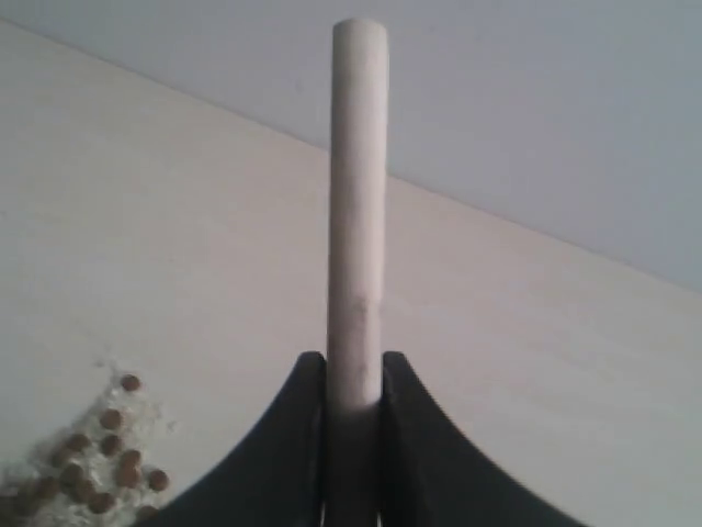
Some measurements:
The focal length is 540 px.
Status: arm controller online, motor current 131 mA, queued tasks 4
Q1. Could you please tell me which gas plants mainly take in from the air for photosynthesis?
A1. Carbon dioxide

Q2. The surface at (467, 94) — depth, in centimetres?
A2. About 43.9 centimetres.

Q3. What's the distance to the surface at (86, 148) from the camera position, in centimetres?
A3. About 38.2 centimetres.

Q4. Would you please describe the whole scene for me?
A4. A pale, smooth rod stands upright in the middle of the view, between the black fingers of a gripper. Behind it is a plain, light surface with a greyish area beyond its slanting edge. A cluster of small, round brown pieces on a whitish patch can be seen in the lower left corner.

Q5. whether the paint brush handle at (360, 198) is farther from the viewer than the surface at (411, 24)
Answer yes or no.
A5. No.

Q6. closer to camera: the surface at (399, 58) or the surface at (370, 354)?
A6. The surface at (370, 354).

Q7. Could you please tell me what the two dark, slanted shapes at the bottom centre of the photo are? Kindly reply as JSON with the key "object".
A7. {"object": "gripper fingers"}

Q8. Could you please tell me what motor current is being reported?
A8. The reported motor current is 131 mA.

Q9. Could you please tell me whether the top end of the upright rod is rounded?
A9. Yes, it is rounded.

